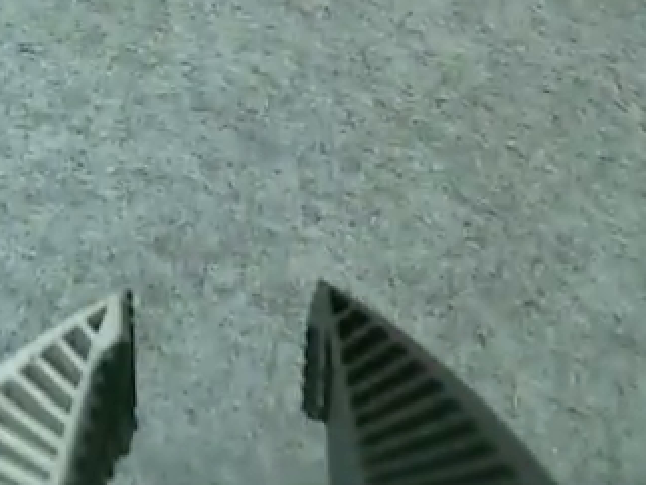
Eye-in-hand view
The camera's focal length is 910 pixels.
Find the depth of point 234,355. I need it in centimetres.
23.6 centimetres
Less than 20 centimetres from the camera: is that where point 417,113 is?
No
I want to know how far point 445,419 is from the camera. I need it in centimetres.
10.8 centimetres
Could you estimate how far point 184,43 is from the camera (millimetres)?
303 millimetres
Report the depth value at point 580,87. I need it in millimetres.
370 millimetres
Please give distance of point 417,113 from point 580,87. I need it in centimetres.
8.3 centimetres
